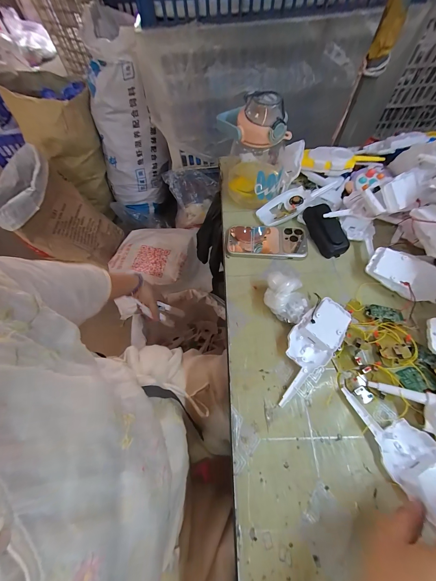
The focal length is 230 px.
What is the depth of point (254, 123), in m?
0.350
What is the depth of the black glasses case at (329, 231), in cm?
43.1
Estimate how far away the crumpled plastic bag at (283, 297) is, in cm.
35.8
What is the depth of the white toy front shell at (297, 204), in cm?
46.7
